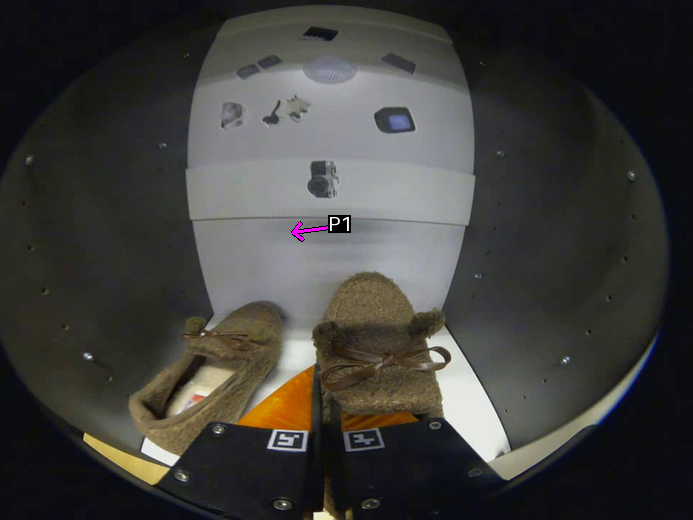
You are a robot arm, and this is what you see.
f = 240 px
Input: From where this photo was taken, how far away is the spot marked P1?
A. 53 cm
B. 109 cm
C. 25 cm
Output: C
